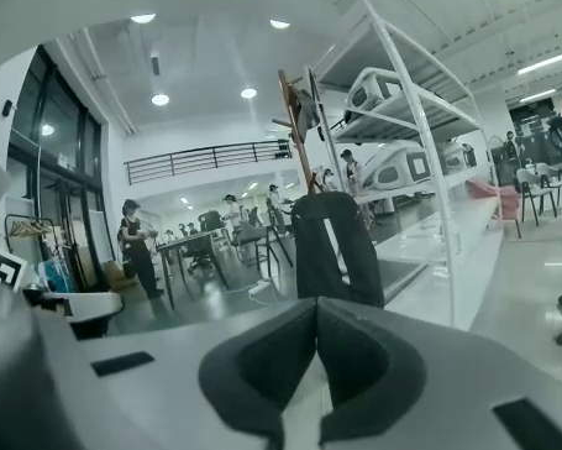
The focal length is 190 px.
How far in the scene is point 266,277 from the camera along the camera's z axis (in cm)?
239.0

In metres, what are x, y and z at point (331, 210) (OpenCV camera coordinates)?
(0.187, -0.052, 0.669)

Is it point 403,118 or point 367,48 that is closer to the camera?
point 367,48

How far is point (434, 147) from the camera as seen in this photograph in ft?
1.69

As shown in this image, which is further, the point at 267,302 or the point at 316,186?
the point at 267,302

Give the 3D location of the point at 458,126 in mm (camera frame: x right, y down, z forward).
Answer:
(1520, -846, 1028)

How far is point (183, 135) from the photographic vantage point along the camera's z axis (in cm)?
539.7

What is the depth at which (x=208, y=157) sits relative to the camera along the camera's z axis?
5714 millimetres

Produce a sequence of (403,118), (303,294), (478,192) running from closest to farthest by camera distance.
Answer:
(303,294)
(403,118)
(478,192)

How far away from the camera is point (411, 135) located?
47.01 inches

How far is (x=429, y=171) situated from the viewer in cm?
79.5

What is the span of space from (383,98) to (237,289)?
7.603 ft

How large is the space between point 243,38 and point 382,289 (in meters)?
4.92

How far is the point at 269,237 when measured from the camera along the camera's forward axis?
248.9cm

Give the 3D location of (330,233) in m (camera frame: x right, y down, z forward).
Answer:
(0.187, 0.032, 0.691)

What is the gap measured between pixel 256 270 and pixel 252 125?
5.32 metres

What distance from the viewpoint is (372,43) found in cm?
65.0

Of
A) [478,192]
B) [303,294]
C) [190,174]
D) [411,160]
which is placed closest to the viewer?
[303,294]

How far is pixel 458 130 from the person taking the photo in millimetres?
1144

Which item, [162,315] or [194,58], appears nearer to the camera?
[162,315]

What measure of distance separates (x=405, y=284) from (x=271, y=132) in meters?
6.51

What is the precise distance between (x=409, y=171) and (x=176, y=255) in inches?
144.60

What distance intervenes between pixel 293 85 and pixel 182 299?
265.9cm
